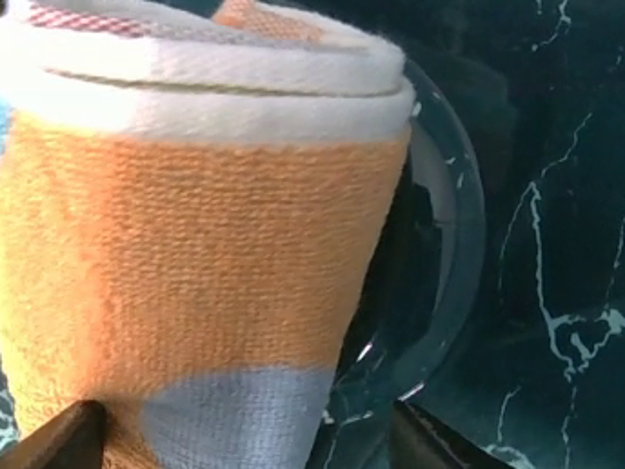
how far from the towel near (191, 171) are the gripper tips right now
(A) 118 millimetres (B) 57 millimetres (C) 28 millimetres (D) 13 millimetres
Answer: (B) 57 millimetres
